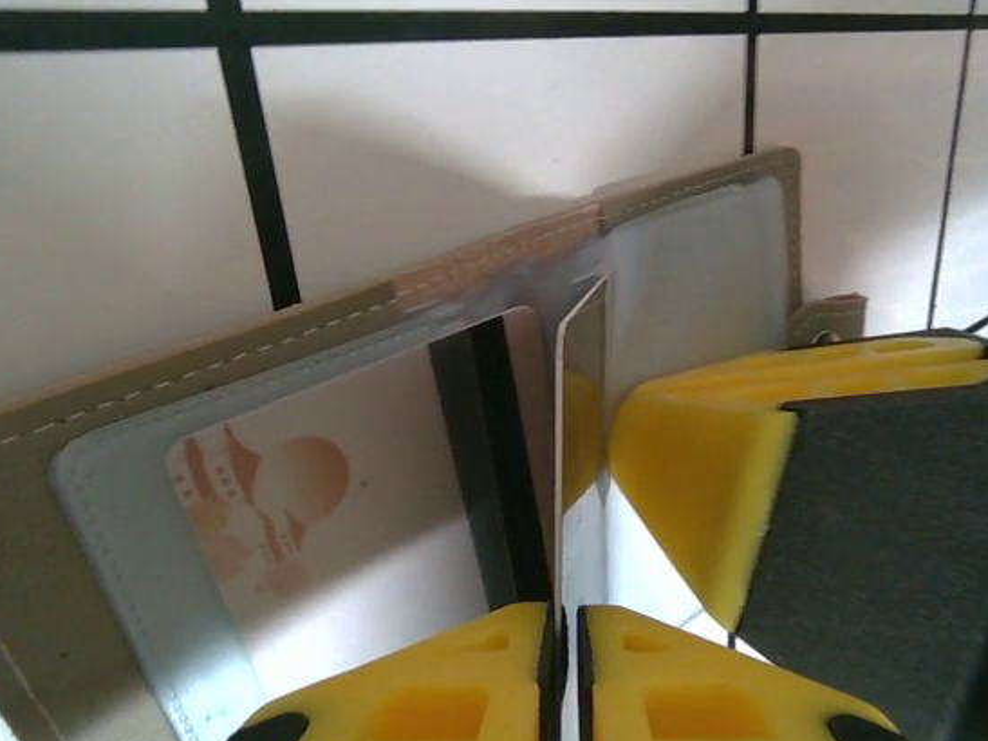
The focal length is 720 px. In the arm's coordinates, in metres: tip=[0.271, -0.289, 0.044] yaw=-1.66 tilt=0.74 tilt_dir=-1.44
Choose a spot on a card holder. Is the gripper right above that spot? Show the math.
Card holder: at (696, 253)
Spot straight below the gripper: (440, 543)
Error right in the picture ≈ 0.062 m
Error up in the picture ≈ 0.041 m
Picture right, in the arm's axes = (cos(yaw), sin(yaw)) = (cos(-1.66), sin(-1.66)) = (-0.089, -0.996)
Picture up, in the arm's axes = (-sin(yaw), cos(yaw)) = (0.996, -0.089)
Move = error right × picture right + error up × picture up = 0.062 × (-0.089, -0.996) + 0.041 × (0.996, -0.089) = (0.035, -0.065) m
Target = tip + move = (0.271, -0.289) + (0.035, -0.065) = (0.306, -0.354) m
Length of the move = √(0.035² + (-0.065)²) = 0.074 m
Lined up (within 0.02 m)? 0.074 ≥ 0.02, so no
